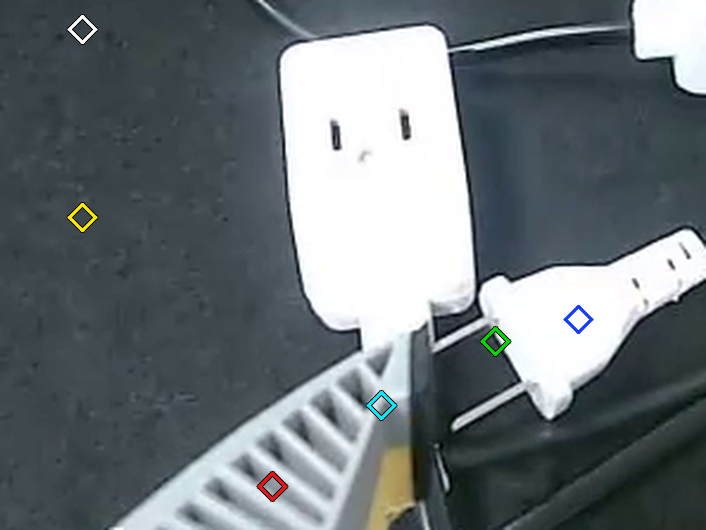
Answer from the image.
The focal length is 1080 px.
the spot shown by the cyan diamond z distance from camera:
10.5 centimeters
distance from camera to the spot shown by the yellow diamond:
20.4 centimeters
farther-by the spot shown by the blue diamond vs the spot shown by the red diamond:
7.1 centimeters
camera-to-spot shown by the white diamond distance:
21.9 centimeters
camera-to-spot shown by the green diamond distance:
18.3 centimeters
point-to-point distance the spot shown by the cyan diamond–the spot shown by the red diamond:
1.3 centimeters
